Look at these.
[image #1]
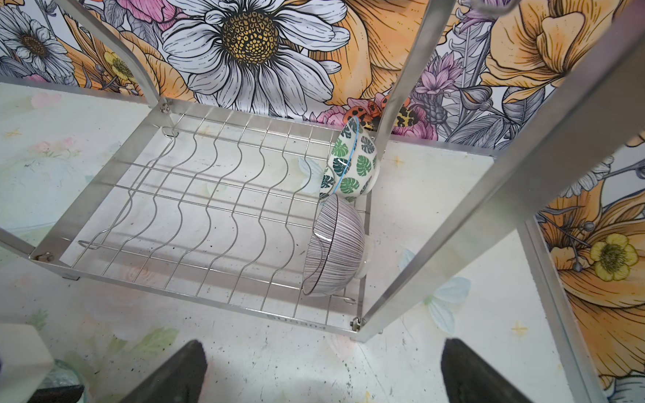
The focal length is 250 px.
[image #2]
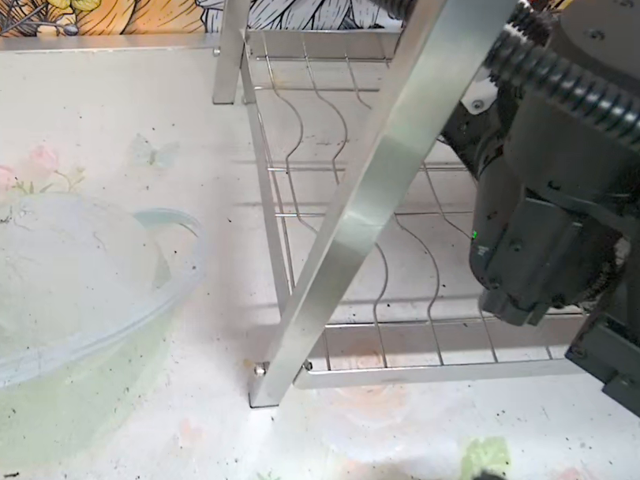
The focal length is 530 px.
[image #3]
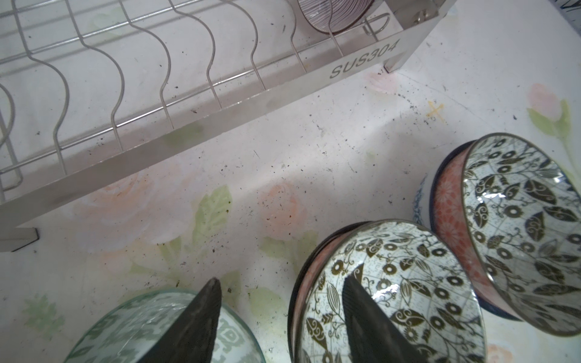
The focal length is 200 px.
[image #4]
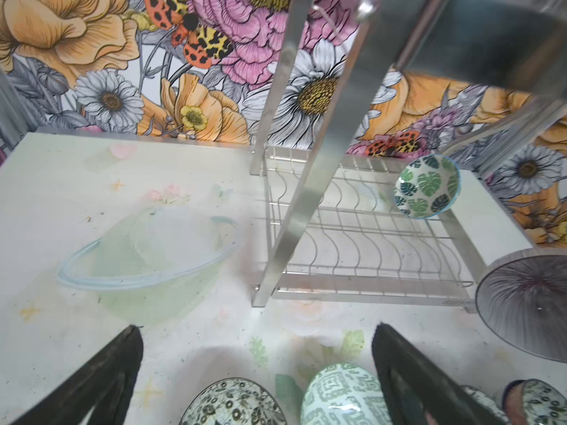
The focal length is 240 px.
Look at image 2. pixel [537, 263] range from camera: 25.8 centimeters
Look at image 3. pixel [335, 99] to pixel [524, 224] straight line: 19.2 centimeters
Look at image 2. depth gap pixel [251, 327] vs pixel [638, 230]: 16.7 centimeters
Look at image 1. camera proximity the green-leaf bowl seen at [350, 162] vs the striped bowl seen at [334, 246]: the striped bowl
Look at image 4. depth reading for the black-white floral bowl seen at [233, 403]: 27.8 centimeters
